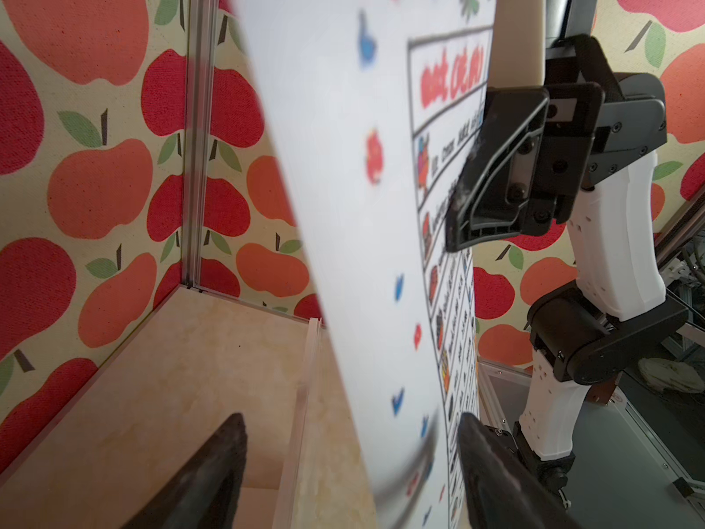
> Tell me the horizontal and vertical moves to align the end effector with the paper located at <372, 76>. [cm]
0.3 right; 9.1 up
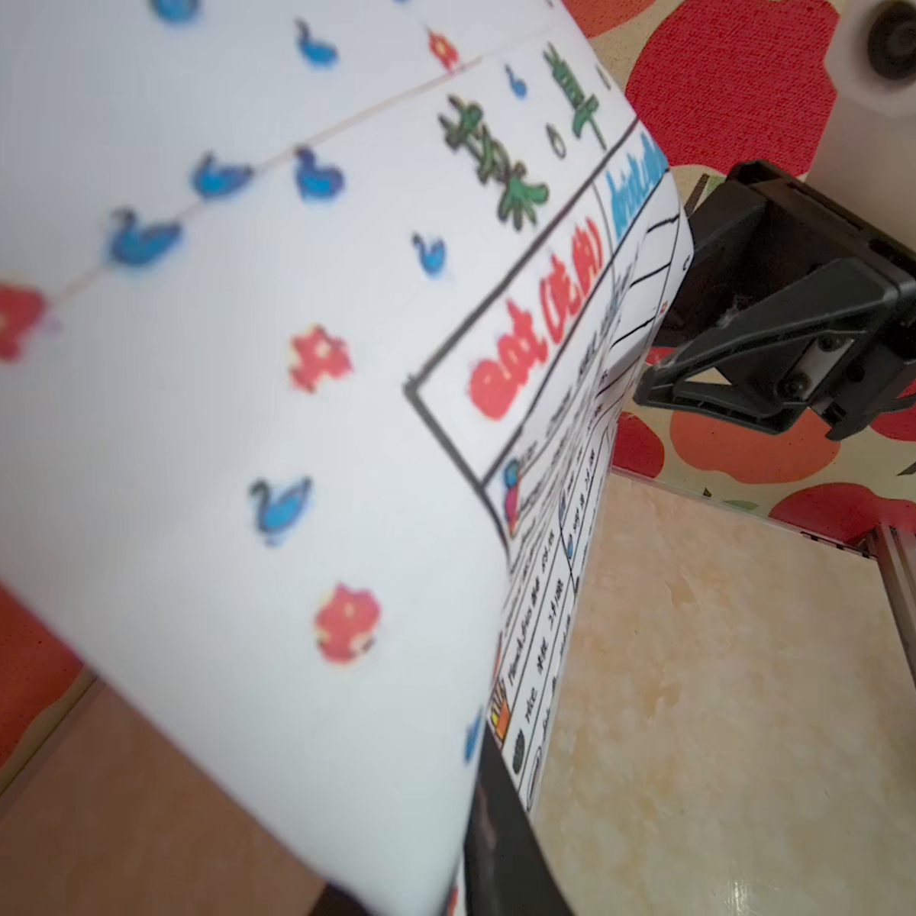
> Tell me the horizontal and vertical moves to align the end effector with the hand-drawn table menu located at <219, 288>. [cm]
2.1 left; 7.9 up
